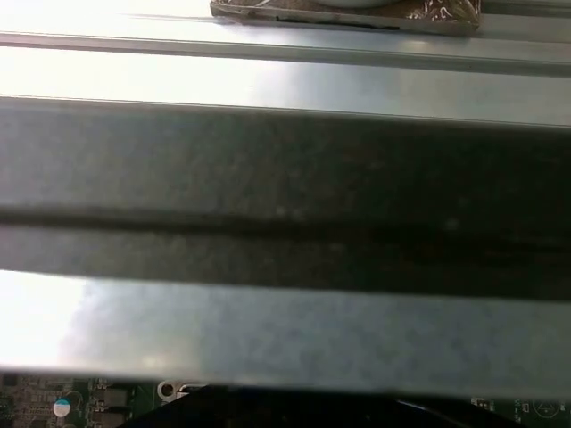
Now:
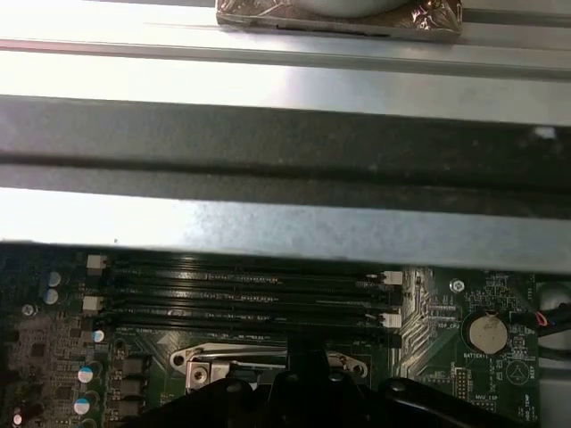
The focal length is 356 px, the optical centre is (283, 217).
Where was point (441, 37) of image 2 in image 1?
[456, 30]
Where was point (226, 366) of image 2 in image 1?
hidden
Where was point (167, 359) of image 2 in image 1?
[154, 389]
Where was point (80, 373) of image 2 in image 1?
[56, 406]
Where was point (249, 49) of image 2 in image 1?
[247, 43]
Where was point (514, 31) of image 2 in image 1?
[537, 23]
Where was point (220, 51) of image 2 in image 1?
[215, 45]
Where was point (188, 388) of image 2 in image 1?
hidden
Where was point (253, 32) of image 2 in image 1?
[252, 24]
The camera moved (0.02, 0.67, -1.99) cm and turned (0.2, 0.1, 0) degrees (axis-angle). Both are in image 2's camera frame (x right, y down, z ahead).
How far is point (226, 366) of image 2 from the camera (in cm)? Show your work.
In image 1: hidden, so can't triangulate
Depth ≈ 17.8 cm
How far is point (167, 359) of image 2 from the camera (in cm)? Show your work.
In image 1: (154, 389)
Lens distortion: small
Without the rotation = (154, 389) rotated by (-0.2, -0.1, 0) degrees = (153, 391)
Disparity in y = 391 - 359 = 32 px
Pixels from centre = 391 - 217 = 174 px
Depth = (focal length × move down - pixels from centre × move ahead) / disparity = (356 × 0.67 - 174 × (-1.99)) / 32 = (238.52 - (-346.26)) / 32 = 584.78 / 32 = 18.3 cm
